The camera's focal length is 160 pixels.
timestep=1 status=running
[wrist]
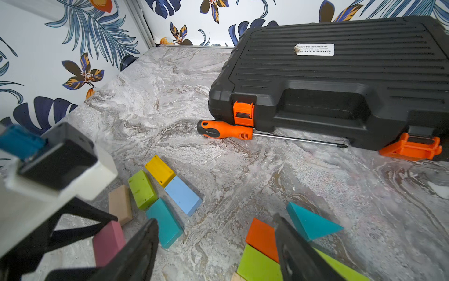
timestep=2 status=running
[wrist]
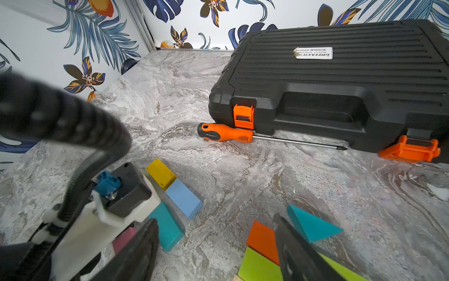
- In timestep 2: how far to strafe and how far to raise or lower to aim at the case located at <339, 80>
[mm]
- 189 mm right, then 53 mm up
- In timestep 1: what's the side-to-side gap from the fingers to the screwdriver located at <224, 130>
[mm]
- 11 mm right
